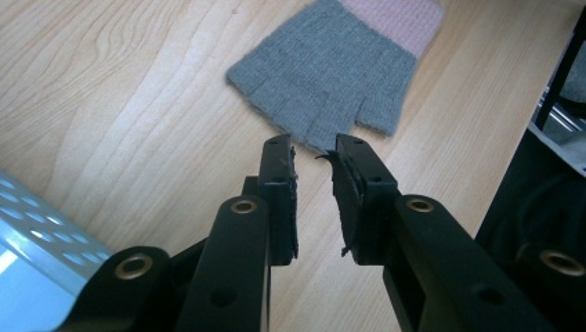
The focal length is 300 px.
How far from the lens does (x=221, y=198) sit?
184 mm

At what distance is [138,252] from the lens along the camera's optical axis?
0.063 m

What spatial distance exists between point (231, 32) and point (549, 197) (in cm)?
28.5

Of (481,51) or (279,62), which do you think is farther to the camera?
(481,51)

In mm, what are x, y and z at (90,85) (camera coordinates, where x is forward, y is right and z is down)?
(186, -126, -51)

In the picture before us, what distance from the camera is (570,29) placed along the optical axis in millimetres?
277

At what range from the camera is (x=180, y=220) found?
0.177 meters

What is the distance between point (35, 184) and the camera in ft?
0.549

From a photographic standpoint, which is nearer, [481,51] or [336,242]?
[336,242]

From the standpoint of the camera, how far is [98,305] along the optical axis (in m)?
0.051

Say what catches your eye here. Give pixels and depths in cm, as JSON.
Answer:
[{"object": "table", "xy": [125, 109], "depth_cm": 18.6}]

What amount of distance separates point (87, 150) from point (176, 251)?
0.080 m

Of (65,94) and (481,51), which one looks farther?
(481,51)

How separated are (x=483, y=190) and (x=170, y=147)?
8.69 inches

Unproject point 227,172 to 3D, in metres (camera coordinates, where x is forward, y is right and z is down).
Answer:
(0.189, -0.041, 0.004)

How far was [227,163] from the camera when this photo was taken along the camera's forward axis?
0.623 ft

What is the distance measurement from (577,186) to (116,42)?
14.60 inches

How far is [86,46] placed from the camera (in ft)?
0.627
